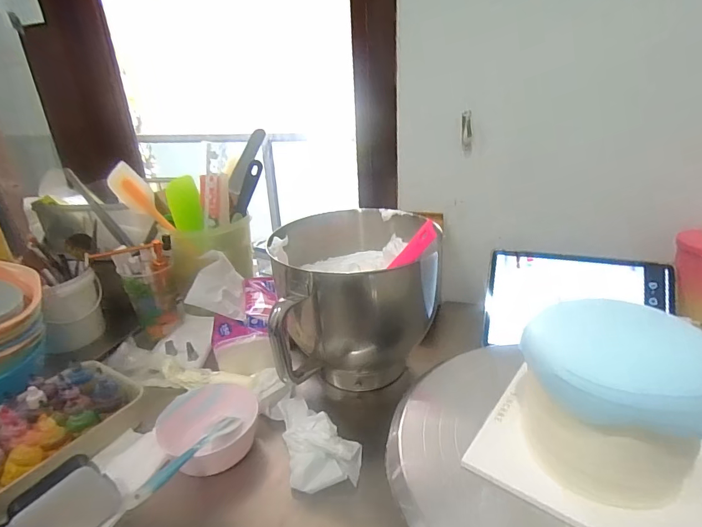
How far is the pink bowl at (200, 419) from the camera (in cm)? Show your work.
Opposite edges: (154, 428), (256, 428)
True span ≈ 12.5 cm
Span in the image = 256 - 154 = 102 px
Focal length ≈ 410 px
Distance = focal length · true span / span in the image = 410 · 12.5 / 102 = 50.2 cm
